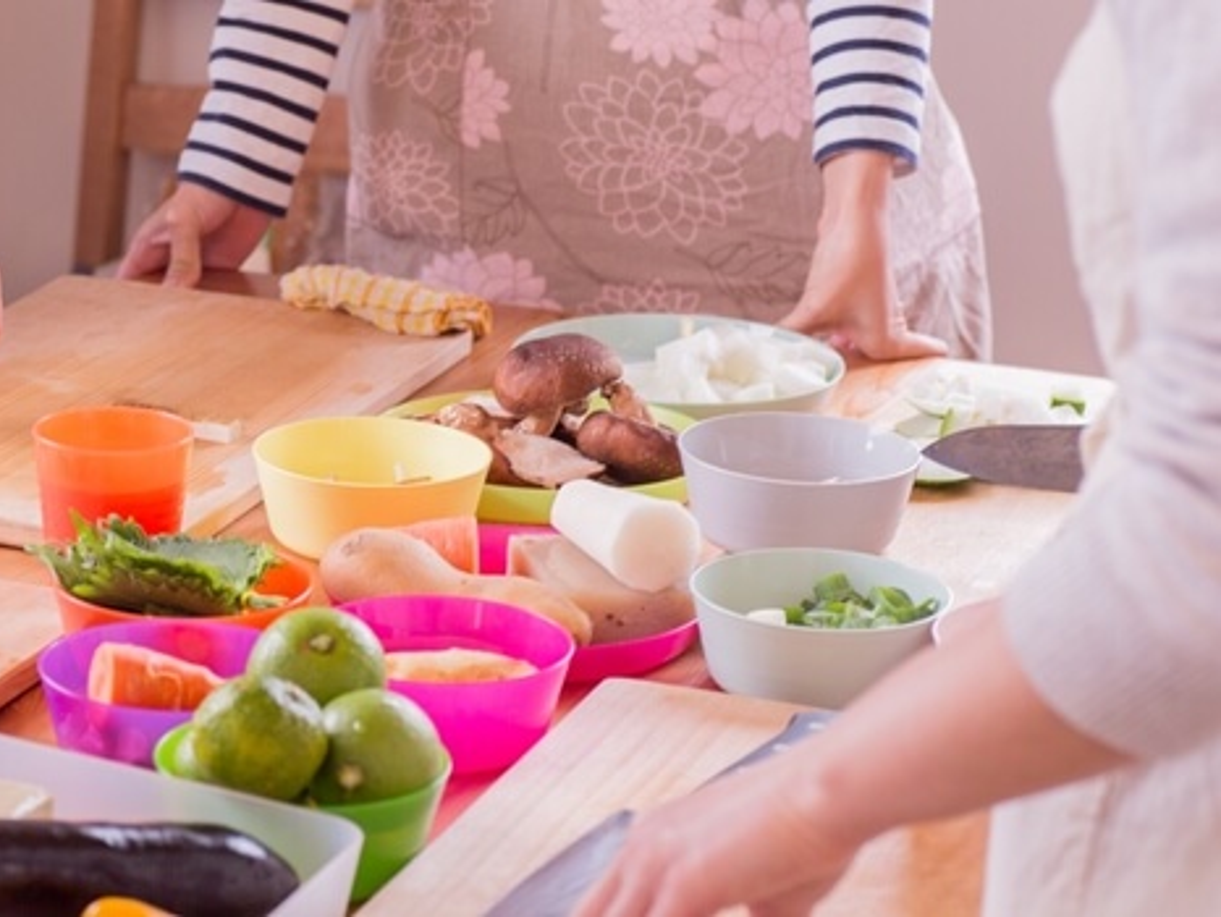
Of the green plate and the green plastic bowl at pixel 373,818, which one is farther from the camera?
green plate
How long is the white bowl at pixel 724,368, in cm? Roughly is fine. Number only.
19
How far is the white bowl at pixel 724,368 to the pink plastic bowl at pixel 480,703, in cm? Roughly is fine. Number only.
50
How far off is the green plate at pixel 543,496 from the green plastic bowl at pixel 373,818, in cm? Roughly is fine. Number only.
41
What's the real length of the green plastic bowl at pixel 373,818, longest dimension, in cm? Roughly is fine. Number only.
12
